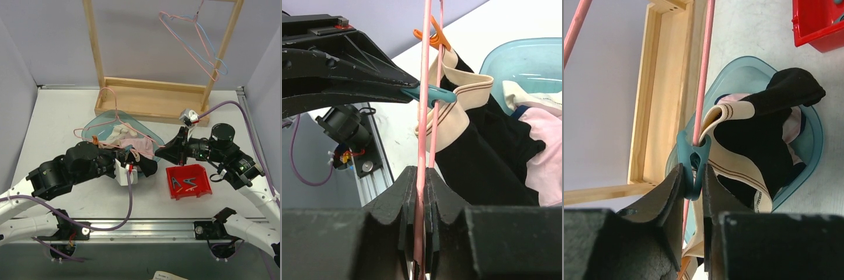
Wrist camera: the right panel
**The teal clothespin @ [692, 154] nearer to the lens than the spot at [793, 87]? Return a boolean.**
True

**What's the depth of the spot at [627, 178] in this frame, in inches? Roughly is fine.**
Around 30 in

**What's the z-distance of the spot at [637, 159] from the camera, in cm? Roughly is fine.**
Around 74 cm

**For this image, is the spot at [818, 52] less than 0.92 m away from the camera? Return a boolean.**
True

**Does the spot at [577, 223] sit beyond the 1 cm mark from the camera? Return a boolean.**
True

